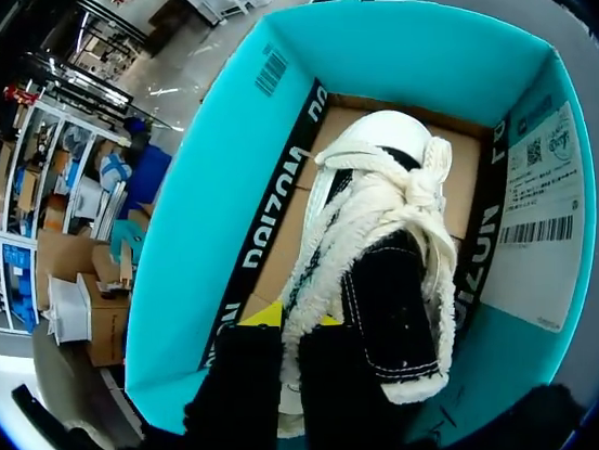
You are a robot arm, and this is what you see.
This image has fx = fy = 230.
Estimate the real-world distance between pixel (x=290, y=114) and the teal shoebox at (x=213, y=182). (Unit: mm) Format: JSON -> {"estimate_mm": 90}
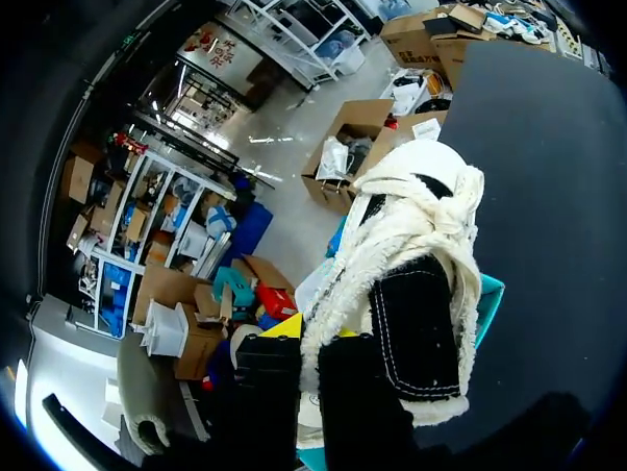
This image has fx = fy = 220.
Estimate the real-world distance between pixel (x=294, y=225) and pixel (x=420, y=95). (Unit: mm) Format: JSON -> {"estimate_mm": 1451}
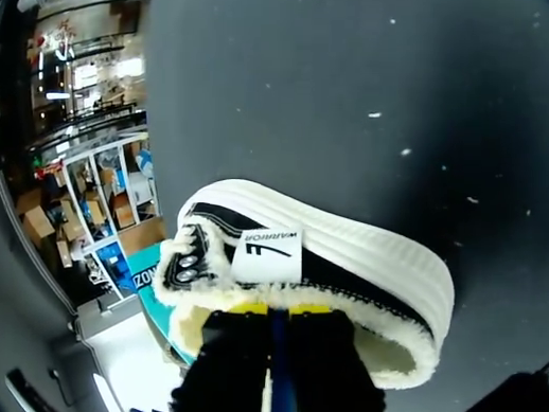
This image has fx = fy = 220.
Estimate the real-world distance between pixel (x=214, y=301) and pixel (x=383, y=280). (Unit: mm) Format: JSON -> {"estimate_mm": 76}
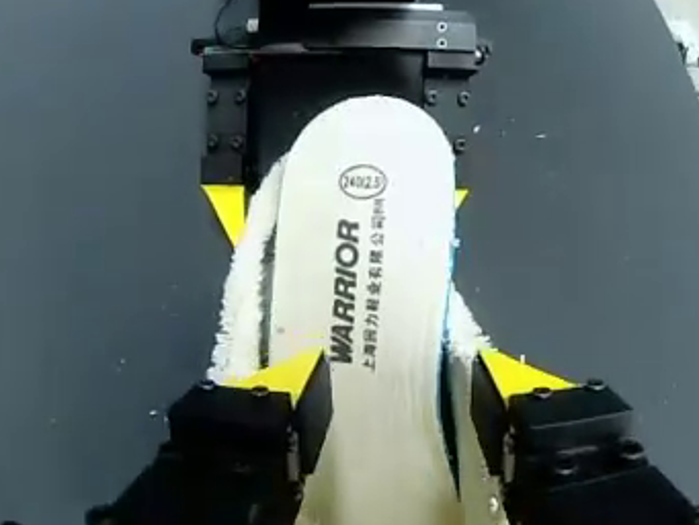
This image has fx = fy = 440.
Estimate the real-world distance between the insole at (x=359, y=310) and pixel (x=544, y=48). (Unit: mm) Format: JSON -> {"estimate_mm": 213}
